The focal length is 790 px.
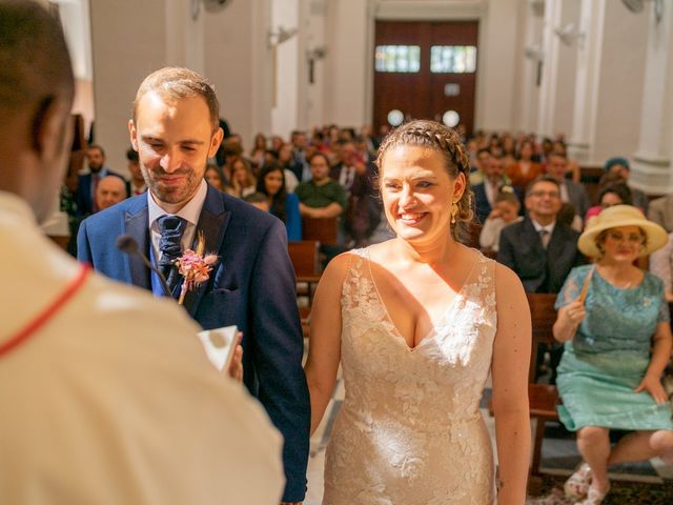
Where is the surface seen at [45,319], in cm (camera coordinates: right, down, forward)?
(-27, 6, 73)

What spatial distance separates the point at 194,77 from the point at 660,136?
315 inches

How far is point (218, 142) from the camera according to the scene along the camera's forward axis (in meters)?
1.94

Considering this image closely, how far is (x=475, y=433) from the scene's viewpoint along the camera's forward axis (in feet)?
7.11

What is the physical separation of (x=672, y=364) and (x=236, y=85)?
899cm

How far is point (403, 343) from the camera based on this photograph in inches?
83.7

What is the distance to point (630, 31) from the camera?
11.8m

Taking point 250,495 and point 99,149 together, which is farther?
point 99,149

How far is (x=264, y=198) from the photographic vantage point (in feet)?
20.3

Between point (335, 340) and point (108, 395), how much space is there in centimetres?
149

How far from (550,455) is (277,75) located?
1648cm

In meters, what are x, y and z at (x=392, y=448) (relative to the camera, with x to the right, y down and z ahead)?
(0.15, 0.53, 2.13)

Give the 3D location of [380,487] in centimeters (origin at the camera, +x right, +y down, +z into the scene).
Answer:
(12, 64, 213)

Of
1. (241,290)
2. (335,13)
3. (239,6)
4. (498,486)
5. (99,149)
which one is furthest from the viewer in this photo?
(335,13)

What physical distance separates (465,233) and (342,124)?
2471cm

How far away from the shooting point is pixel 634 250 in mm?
4035

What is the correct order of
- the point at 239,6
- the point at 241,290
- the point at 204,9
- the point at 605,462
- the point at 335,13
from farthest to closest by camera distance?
the point at 335,13, the point at 239,6, the point at 204,9, the point at 605,462, the point at 241,290

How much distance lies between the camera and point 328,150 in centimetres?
1365

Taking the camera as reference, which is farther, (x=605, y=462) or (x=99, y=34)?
(x=99, y=34)

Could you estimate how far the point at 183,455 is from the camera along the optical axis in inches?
30.8

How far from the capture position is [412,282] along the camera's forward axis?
7.30ft

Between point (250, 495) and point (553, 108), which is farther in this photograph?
point (553, 108)

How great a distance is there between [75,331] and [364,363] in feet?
4.77
